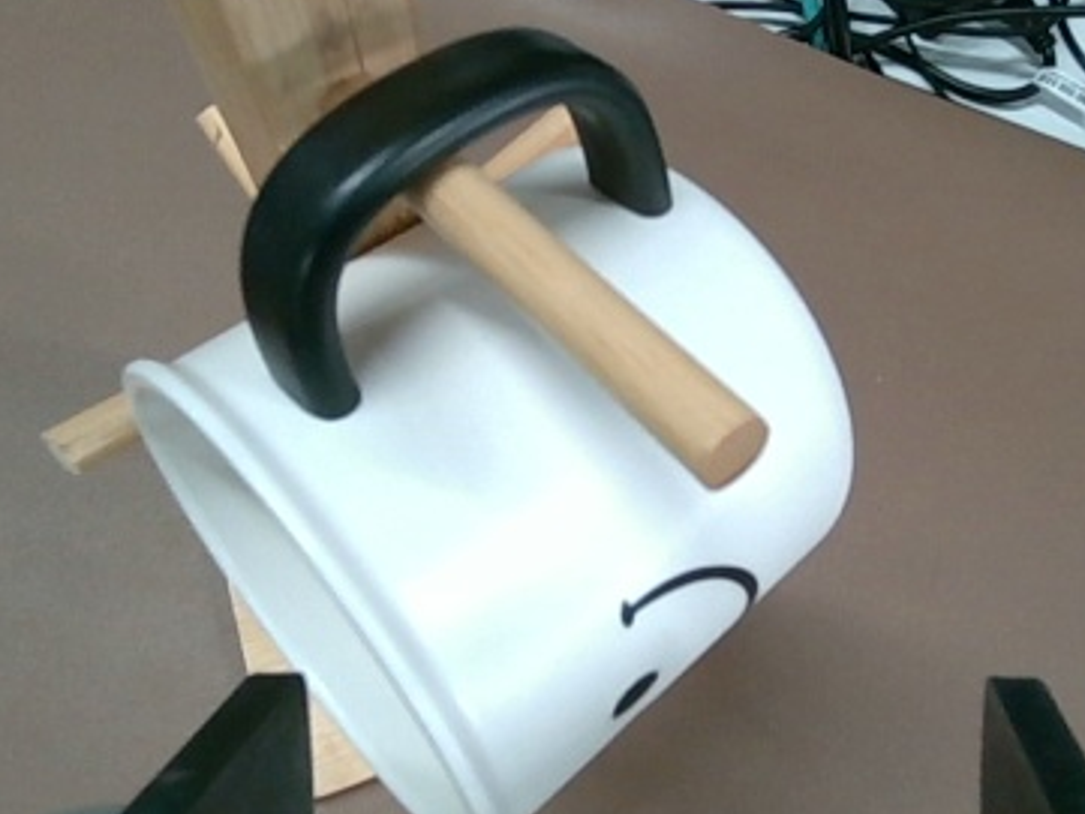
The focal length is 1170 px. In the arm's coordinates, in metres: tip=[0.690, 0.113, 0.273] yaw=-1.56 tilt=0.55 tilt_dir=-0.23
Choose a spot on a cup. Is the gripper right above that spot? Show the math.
Cup: pixel (539, 548)
Going straight down, the gripper lands at: (585, 811)
Gap right in the image ≈ -0.017 m
Gap up in the image ≈ 0.023 m
Image right, in the arm's axes = (cos(yaw), sin(yaw)) = (cos(-1.56), sin(-1.56)) = (0.011, -1.000)
Image up, in the arm's axes = (-sin(yaw), cos(yaw)) = (1.000, 0.011)
Move = gap right × image right + gap up × image up = -0.017 × (0.011, -1.000) + 0.023 × (1.000, 0.011) = (0.023, 0.017) m
Goal = tip + move = (0.690, 0.113) + (0.023, 0.017) = (0.713, 0.130) m
Distance to move = √(0.023² + 0.017²) = 0.029 m
Lined up (within 0.02 m)? 0.029 ≥ 0.02, so no
